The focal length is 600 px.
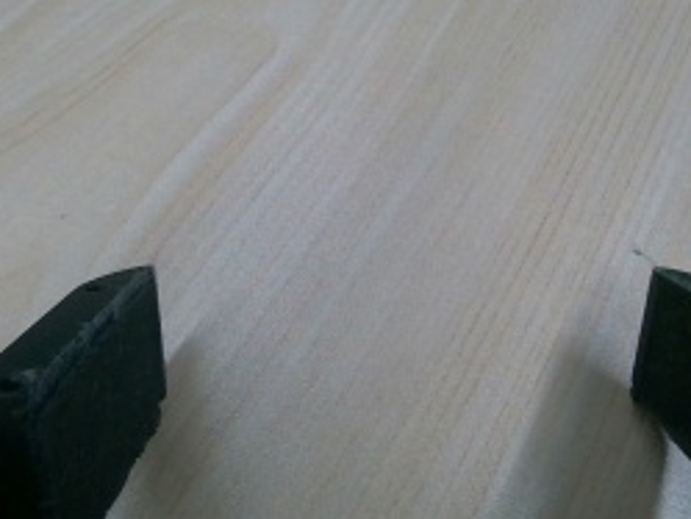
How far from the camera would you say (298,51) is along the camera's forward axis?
0.461 ft

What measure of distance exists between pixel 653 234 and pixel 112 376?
101 mm

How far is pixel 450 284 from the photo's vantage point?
0.366 ft

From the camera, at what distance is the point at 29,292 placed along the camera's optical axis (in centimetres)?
11.0

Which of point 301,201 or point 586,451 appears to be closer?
point 586,451

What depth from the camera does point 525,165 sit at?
125 mm

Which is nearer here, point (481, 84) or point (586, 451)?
point (586, 451)

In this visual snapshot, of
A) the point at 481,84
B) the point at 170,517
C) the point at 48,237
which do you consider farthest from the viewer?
the point at 481,84

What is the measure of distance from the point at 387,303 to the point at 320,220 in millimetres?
22

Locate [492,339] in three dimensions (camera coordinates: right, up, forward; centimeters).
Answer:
(2.6, -1.4, 10.6)

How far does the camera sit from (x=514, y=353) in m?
0.105

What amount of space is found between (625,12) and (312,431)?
0.127 meters

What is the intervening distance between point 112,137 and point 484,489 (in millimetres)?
101

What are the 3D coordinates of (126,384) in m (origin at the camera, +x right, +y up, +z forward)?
(-0.028, -0.016, 0.076)

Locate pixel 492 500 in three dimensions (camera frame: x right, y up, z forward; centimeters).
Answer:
(2.3, -3.8, 9.3)

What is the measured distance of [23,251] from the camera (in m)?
0.115

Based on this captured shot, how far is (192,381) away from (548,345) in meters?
0.062

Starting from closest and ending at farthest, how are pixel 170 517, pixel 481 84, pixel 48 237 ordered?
pixel 170 517 < pixel 48 237 < pixel 481 84

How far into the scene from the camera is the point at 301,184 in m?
0.122

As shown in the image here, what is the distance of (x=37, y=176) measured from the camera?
12.3 cm

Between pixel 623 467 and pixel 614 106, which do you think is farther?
pixel 614 106

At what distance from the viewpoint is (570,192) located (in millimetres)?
122
